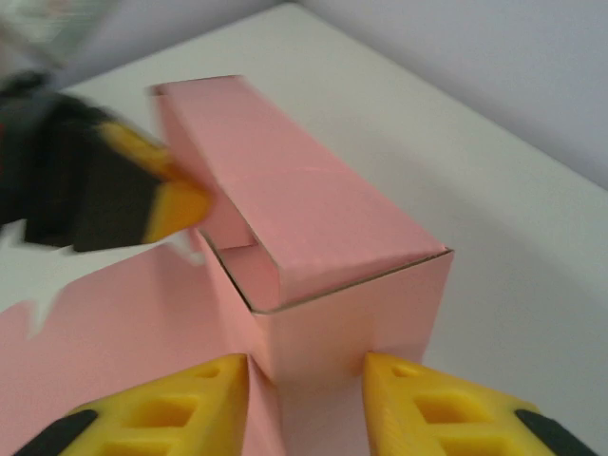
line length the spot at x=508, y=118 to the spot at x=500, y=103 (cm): 2.5
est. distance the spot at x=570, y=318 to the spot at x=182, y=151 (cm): 37.4
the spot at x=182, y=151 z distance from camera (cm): 19.0
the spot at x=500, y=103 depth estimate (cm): 52.1
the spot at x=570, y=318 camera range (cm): 34.8
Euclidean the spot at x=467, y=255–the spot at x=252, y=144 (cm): 33.4
